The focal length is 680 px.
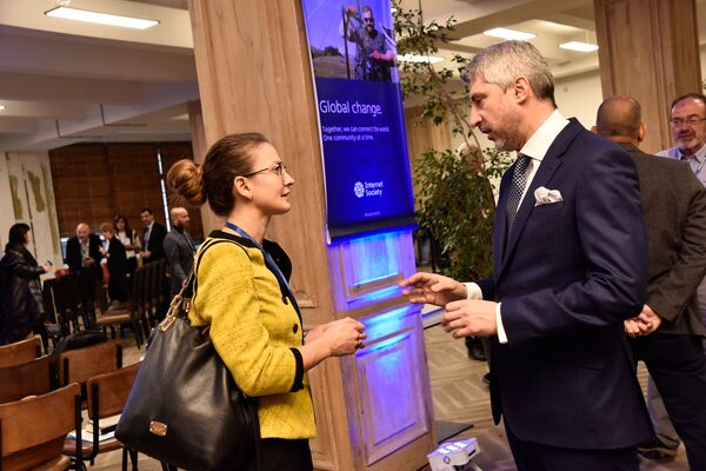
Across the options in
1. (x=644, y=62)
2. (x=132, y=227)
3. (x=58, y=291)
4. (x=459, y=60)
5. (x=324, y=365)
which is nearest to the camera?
(x=324, y=365)

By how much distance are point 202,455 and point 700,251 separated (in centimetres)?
201

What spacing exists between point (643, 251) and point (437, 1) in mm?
7138

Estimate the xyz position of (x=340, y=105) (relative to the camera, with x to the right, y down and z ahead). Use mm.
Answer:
(-63, -667, 3502)

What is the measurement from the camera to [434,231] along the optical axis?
499 cm

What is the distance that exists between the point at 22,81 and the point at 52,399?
28.1 feet

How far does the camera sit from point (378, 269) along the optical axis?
3.79 metres

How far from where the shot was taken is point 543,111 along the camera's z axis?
168cm

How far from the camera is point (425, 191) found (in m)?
4.93

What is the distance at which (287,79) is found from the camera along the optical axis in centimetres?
341

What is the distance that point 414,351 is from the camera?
399 cm

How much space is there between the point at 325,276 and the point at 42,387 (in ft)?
5.87

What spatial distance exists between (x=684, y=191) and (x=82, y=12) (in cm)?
611

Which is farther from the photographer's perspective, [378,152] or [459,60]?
[459,60]

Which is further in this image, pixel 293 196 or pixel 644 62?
pixel 644 62

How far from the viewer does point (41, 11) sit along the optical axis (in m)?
6.72

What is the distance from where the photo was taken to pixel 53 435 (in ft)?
9.56

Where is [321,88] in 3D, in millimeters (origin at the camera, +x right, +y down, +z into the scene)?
(-154, -725, 3379)

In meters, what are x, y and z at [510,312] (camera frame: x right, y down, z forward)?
(0.36, 0.18, 1.57)

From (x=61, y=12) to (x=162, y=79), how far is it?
3.09m

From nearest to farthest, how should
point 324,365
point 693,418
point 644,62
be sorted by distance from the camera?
point 693,418
point 324,365
point 644,62

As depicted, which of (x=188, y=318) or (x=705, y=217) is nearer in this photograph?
(x=188, y=318)

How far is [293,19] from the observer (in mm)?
3344
